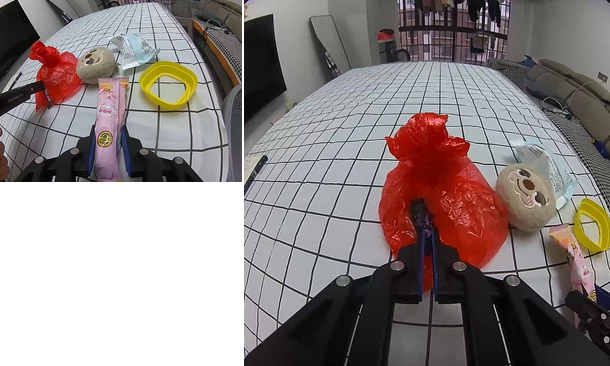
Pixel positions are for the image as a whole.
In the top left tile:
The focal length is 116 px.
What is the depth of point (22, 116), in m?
0.216
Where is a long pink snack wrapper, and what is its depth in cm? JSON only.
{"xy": [110, 113], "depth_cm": 11.2}
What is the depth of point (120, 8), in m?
0.621
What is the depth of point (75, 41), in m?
0.378
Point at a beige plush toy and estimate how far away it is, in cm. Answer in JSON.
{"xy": [97, 64], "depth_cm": 16.1}
